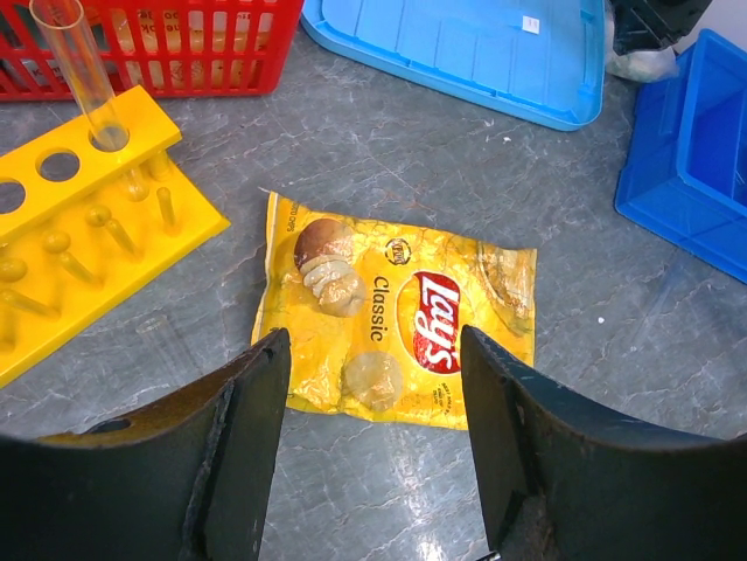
Would 50 cm of travel straight ahead put the fingertips short of the blue bin at pixel (683, 189)? Answer yes or no. No.
In the picture, would the yellow chips bag at pixel (375, 298) be moved right or left to get to the blue bin at pixel (683, 189)? Right.
How should the yellow chips bag at pixel (375, 298) be displaced, using the camera's left/right, up/down and forward/back directions, so that it sits where the yellow test tube rack at pixel (84, 244) is? Use cm. 20.5 cm left; 3.9 cm up; 4.3 cm back.
which way does the blue bin at pixel (683, 189) move in the image to get to the yellow chips bag at pixel (375, 298), up or down? Down.
